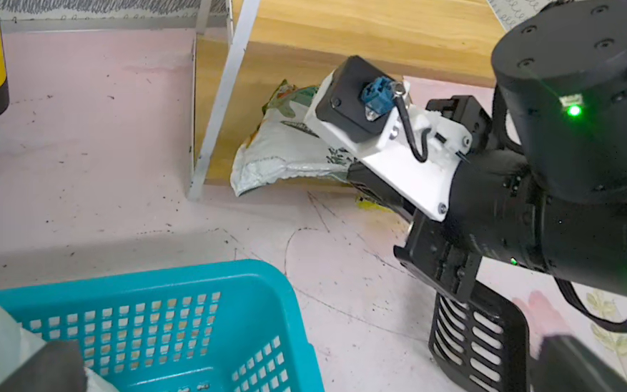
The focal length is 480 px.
[request] Which would the camera see as farther away: pixel (x=502, y=259) or pixel (x=307, y=224)?
[reply] Pixel (x=307, y=224).
[request] Which would the camera see as farther away: pixel (x=596, y=272) or pixel (x=415, y=346)?
[reply] Pixel (x=415, y=346).
[request] Which would the camera see as farther away: pixel (x=317, y=225) or pixel (x=588, y=209)?
[reply] Pixel (x=317, y=225).
[request] How far away from the viewer does pixel (x=412, y=43) sit?
[reply] ~41.3 cm.
[request] What is the direct line distance between pixel (x=588, y=209) and pixel (x=317, y=225)?
[reply] ~34.3 cm.
